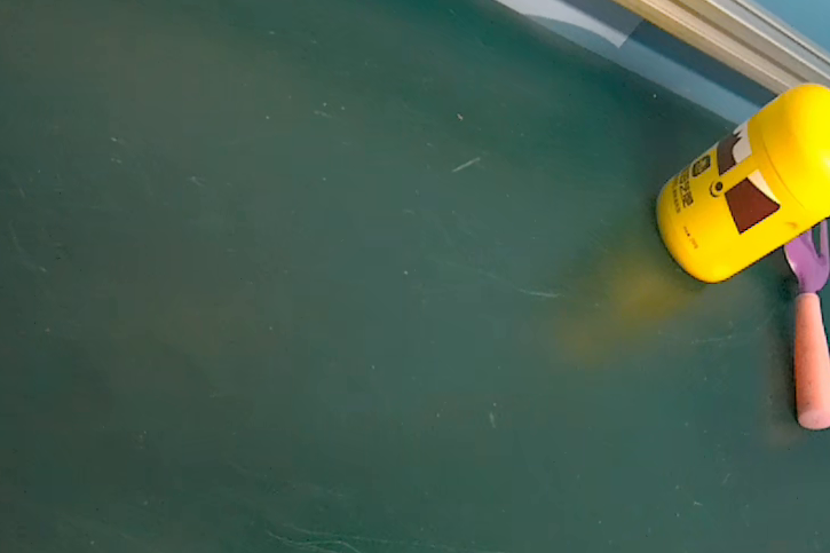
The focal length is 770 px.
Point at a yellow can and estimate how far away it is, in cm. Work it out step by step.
Pixel: (782, 171)
Endpoints: (730, 133), (795, 234)
Apparent span = √((795 - 730)² + (234 - 133)²) = 120 px
Actual span ≈ 6.5 cm
Depth = focal length · actual span / apparent span = 770 · 6.5 / 120 = 41.7 cm
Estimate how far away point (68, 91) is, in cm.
27.6
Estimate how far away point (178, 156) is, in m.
0.293
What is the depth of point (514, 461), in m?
0.344
